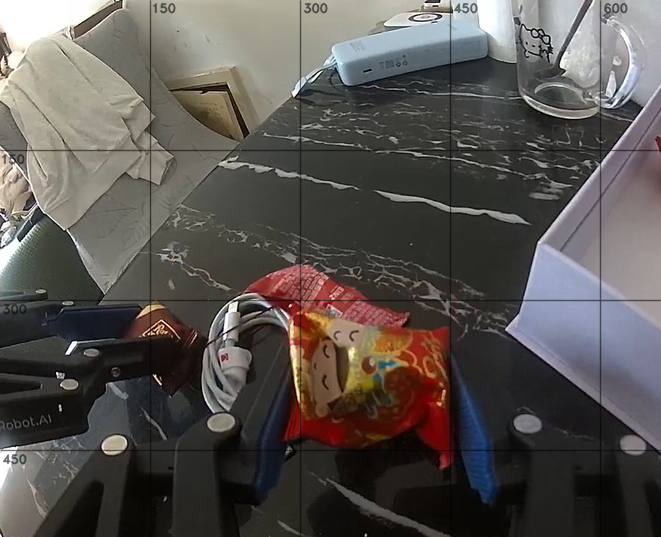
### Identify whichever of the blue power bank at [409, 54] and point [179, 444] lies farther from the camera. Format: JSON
{"value": "blue power bank at [409, 54]"}

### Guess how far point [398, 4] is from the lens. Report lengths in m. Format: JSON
{"value_m": 0.466}

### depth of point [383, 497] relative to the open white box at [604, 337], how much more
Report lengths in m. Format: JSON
{"value_m": 0.026}

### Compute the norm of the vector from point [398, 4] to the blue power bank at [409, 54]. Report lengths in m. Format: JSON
{"value_m": 0.270}

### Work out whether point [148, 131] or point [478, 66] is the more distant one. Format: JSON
{"value": "point [148, 131]"}

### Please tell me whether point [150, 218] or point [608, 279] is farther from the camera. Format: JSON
{"value": "point [150, 218]"}

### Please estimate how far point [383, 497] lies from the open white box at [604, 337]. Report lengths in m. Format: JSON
{"value_m": 0.098}

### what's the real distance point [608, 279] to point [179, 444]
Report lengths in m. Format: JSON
{"value_m": 0.181}

